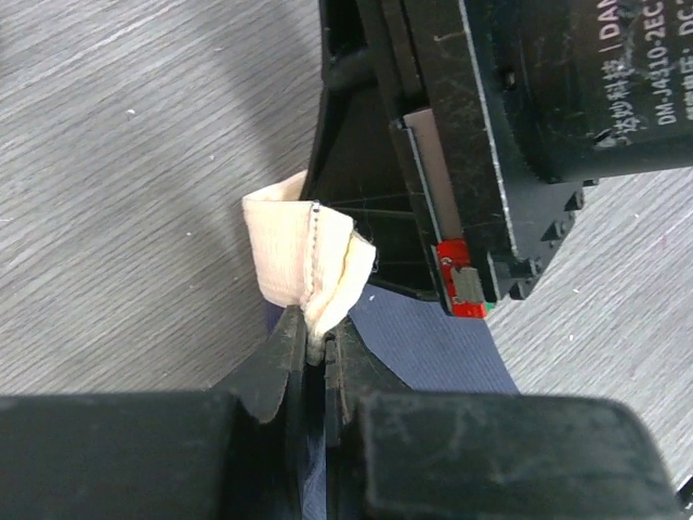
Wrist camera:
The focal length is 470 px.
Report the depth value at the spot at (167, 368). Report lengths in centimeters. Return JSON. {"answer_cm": 18.0}
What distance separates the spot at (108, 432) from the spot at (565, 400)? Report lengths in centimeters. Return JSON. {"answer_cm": 3.3}
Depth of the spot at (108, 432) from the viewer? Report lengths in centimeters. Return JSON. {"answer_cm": 3.1}
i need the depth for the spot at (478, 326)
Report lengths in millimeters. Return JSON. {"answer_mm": 212}
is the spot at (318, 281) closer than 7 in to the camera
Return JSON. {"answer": true}
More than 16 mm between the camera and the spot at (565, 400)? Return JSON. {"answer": true}
